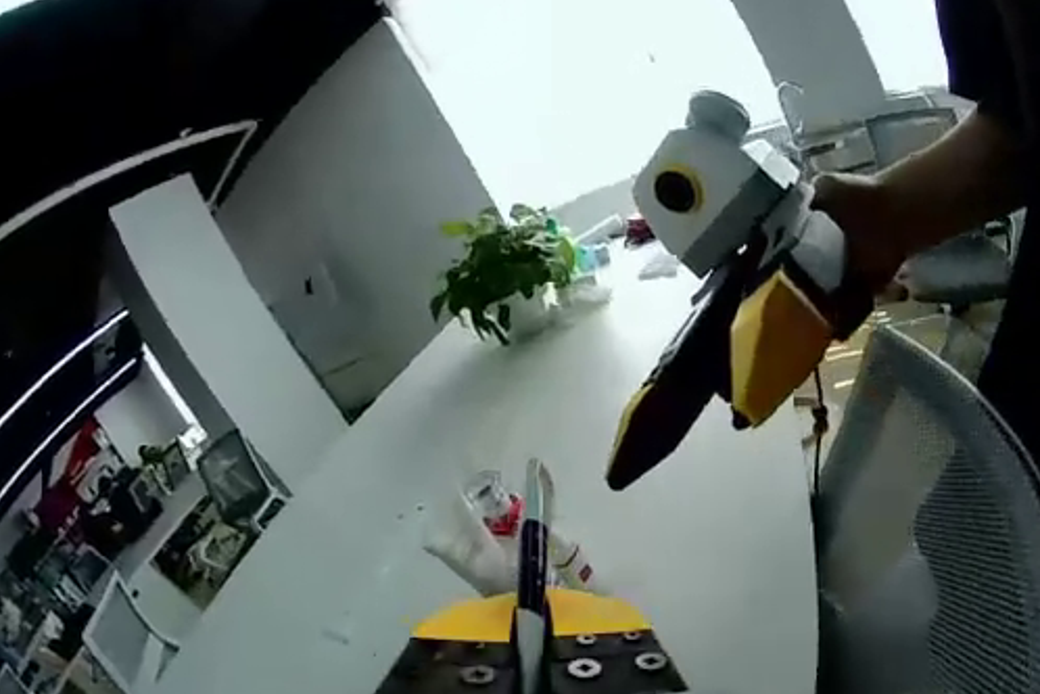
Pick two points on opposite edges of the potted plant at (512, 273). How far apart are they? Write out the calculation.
Actual size ≈ 30.8 cm
Opposite edges: (453, 265), (569, 281)
Apparent size = √((569 − 453)² + (281 − 265)²) = 117 px
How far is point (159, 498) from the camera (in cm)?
246.5
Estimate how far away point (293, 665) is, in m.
0.517
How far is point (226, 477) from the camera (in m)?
1.893
